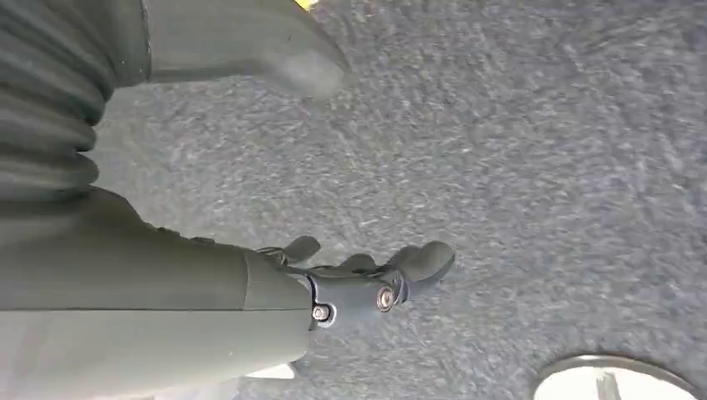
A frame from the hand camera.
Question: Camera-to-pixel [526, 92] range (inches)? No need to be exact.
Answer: 20

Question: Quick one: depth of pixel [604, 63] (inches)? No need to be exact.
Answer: 18

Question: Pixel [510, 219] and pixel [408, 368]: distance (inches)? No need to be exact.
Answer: 20

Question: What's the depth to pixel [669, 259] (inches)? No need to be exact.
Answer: 21

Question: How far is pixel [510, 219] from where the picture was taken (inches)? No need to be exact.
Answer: 24

